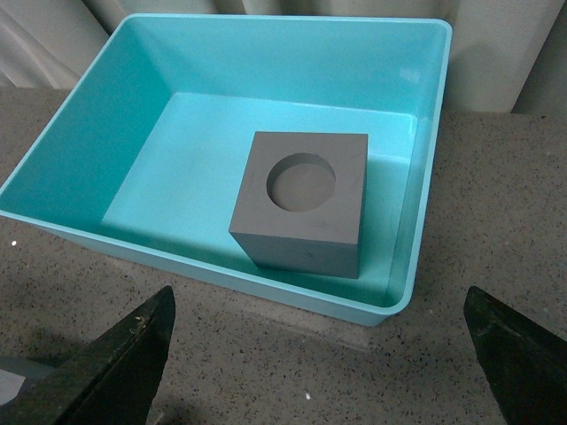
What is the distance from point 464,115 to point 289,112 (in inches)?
7.19

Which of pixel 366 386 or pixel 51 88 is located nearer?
pixel 366 386

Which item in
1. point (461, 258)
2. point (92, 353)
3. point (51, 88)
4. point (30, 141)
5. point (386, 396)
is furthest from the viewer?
point (51, 88)

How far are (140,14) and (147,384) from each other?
0.393 m

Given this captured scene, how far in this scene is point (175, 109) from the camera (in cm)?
43.6

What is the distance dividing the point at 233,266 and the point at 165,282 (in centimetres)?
6.9

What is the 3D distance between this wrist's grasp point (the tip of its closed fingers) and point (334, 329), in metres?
0.199

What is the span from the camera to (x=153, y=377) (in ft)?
0.282

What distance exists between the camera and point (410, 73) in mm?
322

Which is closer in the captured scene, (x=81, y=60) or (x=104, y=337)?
(x=104, y=337)

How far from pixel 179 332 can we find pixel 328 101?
0.277 metres

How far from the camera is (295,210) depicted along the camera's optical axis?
25.4cm

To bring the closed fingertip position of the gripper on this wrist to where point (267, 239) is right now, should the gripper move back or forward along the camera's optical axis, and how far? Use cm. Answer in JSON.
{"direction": "forward", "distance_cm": 14.8}

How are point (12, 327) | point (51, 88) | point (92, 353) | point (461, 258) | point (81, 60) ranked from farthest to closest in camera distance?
point (51, 88)
point (81, 60)
point (12, 327)
point (461, 258)
point (92, 353)

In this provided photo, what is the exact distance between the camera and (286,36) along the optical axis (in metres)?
0.329

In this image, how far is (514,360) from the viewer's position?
0.081 metres

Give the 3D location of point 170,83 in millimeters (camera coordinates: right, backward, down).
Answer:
(-141, -434, -165)

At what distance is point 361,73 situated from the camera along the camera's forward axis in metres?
0.339

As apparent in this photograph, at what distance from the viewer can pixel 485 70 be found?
1.048ft

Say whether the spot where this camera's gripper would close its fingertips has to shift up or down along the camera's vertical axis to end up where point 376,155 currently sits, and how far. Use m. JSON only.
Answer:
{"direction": "up", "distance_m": 0.084}

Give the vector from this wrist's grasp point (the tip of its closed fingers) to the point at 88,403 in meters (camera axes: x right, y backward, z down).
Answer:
(-0.043, 0.038, 0.011)

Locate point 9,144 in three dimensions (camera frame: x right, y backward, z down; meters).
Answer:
(-0.375, -0.477, -0.099)

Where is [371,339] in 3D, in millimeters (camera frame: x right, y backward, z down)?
(68, -275, 96)

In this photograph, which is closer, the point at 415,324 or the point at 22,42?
the point at 415,324

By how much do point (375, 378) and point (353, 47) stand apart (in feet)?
0.919

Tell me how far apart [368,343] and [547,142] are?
0.250 meters

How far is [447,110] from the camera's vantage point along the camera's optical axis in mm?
373
